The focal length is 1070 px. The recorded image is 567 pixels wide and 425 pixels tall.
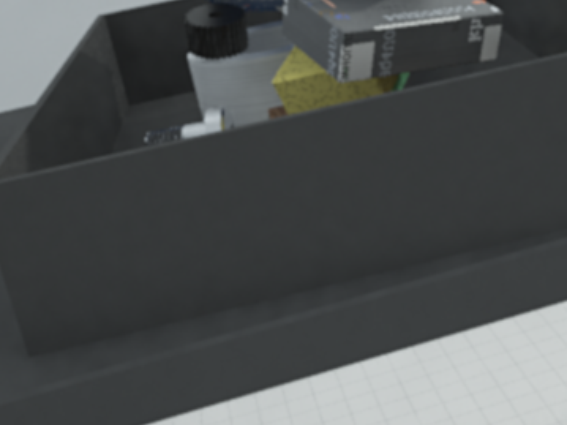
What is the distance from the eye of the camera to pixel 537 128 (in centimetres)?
43.5

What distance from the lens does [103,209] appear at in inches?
17.25

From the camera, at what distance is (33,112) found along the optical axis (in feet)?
1.76

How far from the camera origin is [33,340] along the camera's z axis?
0.46 metres

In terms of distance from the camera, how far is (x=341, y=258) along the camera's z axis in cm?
45.1

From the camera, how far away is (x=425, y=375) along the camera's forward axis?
1.92m

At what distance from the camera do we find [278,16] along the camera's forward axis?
0.81m

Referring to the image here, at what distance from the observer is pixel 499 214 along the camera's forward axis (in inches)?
17.61
